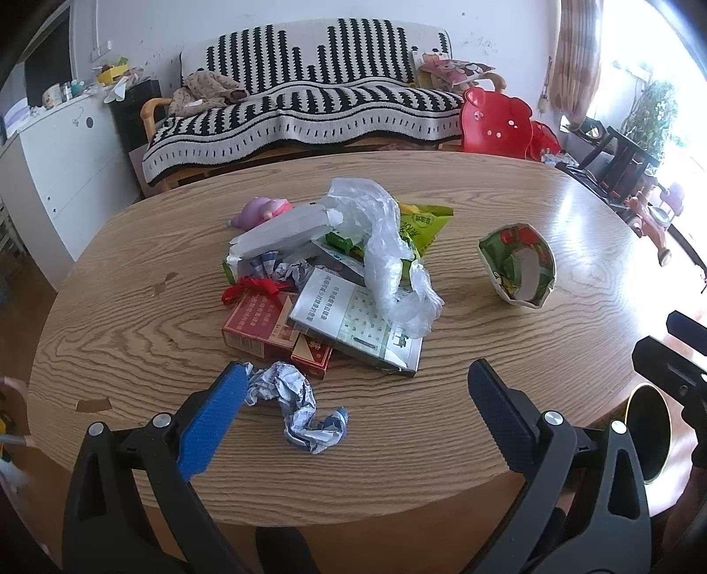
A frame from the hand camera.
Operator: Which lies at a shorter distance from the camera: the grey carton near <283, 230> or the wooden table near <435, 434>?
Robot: the wooden table
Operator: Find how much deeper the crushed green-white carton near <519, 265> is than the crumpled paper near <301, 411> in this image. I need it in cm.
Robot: 5.9 cm
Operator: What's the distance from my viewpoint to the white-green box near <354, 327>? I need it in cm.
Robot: 19.6 cm
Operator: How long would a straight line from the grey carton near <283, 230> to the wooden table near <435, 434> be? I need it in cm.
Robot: 20.5 cm
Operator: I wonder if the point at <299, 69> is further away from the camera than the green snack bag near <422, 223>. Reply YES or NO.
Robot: YES
